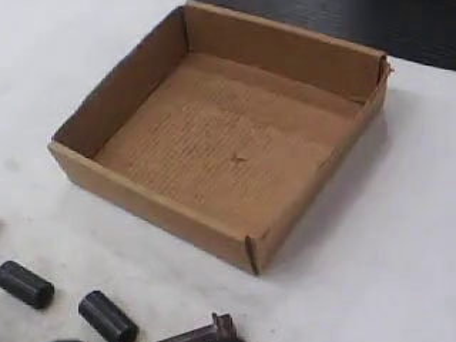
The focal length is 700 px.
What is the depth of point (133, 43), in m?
0.54
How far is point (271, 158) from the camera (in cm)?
44.4
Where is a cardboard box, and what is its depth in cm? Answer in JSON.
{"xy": [220, 127], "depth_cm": 47.0}
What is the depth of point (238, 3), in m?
0.55
